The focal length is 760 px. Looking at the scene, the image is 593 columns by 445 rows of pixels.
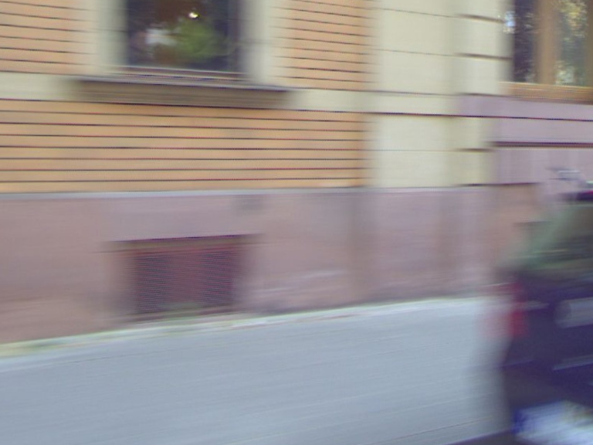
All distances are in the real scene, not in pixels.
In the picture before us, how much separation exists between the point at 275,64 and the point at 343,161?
98cm

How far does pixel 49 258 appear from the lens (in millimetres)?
5476

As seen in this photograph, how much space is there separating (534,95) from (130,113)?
12.7 ft

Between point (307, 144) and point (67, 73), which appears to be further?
point (307, 144)

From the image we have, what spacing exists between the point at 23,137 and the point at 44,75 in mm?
430

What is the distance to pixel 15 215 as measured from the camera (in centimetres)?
538

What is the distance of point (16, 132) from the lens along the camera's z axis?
5387 mm

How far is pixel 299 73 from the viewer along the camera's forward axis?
613cm

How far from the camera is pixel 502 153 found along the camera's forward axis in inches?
267

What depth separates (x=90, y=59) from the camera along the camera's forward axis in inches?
217

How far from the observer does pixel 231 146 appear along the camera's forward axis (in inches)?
235

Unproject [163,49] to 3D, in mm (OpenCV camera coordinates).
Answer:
(-2198, -2779, 12846)

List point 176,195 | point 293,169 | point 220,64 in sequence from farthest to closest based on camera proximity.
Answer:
point 220,64
point 293,169
point 176,195

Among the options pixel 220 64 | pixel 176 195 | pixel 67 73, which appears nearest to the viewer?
pixel 67 73

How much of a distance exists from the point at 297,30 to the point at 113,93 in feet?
4.98

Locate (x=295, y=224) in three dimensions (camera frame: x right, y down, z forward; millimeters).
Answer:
(0, 13, 6173)

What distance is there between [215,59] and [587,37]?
389 centimetres

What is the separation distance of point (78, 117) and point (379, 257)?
2596 mm

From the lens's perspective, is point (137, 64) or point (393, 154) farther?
point (393, 154)

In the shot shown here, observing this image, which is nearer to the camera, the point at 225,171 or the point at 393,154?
the point at 225,171

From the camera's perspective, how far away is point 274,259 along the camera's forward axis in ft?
20.0

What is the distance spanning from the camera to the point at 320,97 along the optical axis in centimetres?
619

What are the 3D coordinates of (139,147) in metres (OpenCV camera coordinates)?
(-1.12, -0.53, 5.67)
